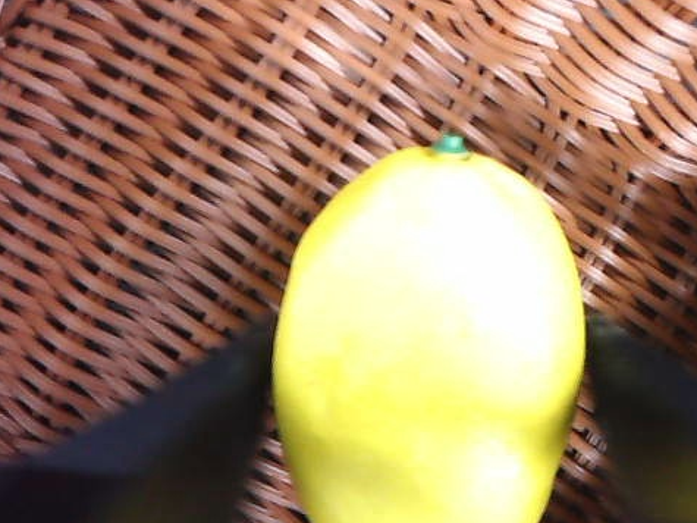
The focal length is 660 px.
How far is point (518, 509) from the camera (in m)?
0.11
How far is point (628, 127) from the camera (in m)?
0.15
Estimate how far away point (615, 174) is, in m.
0.15
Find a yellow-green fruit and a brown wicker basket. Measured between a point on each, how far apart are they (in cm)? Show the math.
Yellow-green fruit: at (427, 357), depth ≈ 10.4 cm
Brown wicker basket: at (200, 31), depth ≈ 15.1 cm
Offset across the image ≈ 8.1 cm
Depth offset = 15.1 − 10.4 = 4.7 cm
Total distance = √(offset across the image² + depth offset²) = √(8.1² + 4.7²) = 9.4 cm
